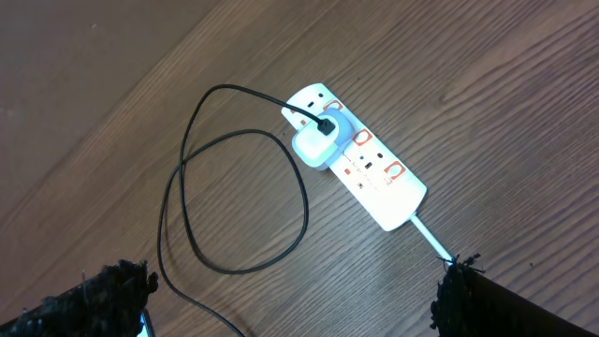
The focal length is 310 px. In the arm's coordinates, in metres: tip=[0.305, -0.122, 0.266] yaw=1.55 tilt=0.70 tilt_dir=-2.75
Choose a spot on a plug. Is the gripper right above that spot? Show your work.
Plug: pixel (318, 142)
Going straight down, the gripper lands at: (374, 244)
Gap right in the image ≈ -0.051 m
Gap up in the image ≈ 0.110 m
Image right, in the arm's axes = (cos(yaw), sin(yaw)) = (cos(1.55), sin(1.55)) = (0.021, 1.000)
Image up, in the arm's axes = (-sin(yaw), cos(yaw)) = (-1.000, 0.021)
Move = gap right × image right + gap up × image up = -0.051 × (0.021, 1.000) + 0.110 × (-1.000, 0.021) = (-0.111, -0.049) m
Target = tip + move = (0.305, -0.122) + (-0.111, -0.049) = (0.194, -0.171) m
Distance to move = √((-0.111)² + (-0.049)²) = 0.121 m
Lined up (within 0.02 m)? 0.121 ≥ 0.02, so no
